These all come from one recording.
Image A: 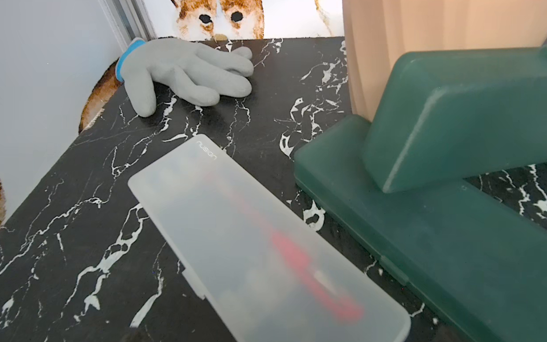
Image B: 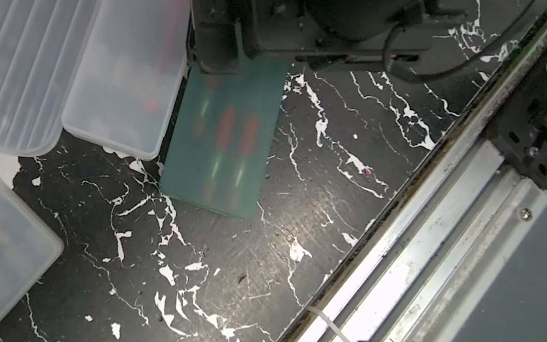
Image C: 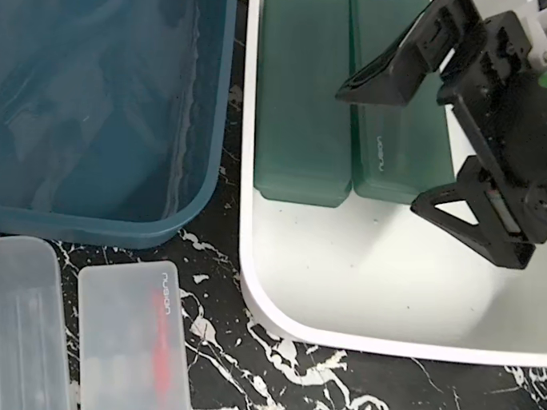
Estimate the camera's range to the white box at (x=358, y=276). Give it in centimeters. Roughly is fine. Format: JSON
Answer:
{"estimate_cm": 42}
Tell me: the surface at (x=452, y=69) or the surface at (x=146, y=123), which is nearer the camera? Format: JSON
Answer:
{"estimate": "surface at (x=452, y=69)"}
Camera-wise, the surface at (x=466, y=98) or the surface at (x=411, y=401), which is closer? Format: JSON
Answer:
{"estimate": "surface at (x=466, y=98)"}
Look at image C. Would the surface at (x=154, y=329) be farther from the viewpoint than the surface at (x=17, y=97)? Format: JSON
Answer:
{"estimate": false}
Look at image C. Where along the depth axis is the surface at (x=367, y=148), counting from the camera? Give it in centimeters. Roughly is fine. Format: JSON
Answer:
{"estimate_cm": 40}
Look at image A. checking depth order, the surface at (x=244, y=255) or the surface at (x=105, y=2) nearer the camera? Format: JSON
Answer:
{"estimate": "surface at (x=244, y=255)"}
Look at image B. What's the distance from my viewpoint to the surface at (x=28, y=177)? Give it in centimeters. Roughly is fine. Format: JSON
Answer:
{"estimate_cm": 21}
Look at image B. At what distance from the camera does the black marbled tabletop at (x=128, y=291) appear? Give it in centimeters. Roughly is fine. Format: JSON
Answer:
{"estimate_cm": 23}
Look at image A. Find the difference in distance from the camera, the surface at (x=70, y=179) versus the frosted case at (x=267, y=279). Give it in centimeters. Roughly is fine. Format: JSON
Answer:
{"estimate_cm": 11}
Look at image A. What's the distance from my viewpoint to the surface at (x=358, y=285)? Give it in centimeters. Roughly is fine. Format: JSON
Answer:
{"estimate_cm": 15}
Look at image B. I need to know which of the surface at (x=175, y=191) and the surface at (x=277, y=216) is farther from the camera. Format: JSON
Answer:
{"estimate": "surface at (x=277, y=216)"}
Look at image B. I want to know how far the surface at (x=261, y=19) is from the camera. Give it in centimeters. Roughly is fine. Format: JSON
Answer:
{"estimate_cm": 15}
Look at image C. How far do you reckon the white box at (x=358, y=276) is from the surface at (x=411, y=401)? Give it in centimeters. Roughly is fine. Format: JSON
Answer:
{"estimate_cm": 9}
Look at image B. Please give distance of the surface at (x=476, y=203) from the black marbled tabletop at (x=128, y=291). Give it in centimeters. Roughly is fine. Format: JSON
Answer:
{"estimate_cm": 29}
